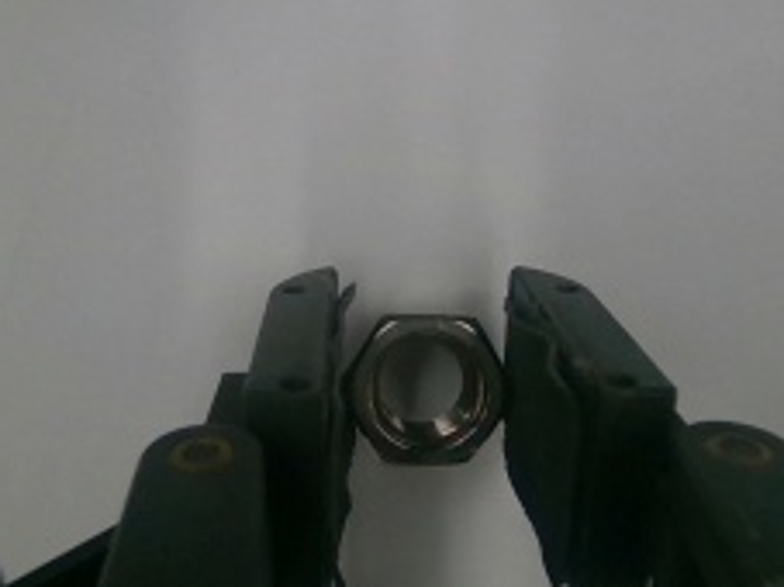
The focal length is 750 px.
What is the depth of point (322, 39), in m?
0.112
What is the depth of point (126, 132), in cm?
11.3
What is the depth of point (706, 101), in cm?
11.2
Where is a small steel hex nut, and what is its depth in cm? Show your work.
Location: (443, 440)
Endpoints: (424, 315), (424, 460)
Apparent size = 460 − 315 = 145 px
True size ≈ 1.7 cm
Depth = focal length × true size / apparent size = 750 × 1.7 / 145 = 8.8 cm
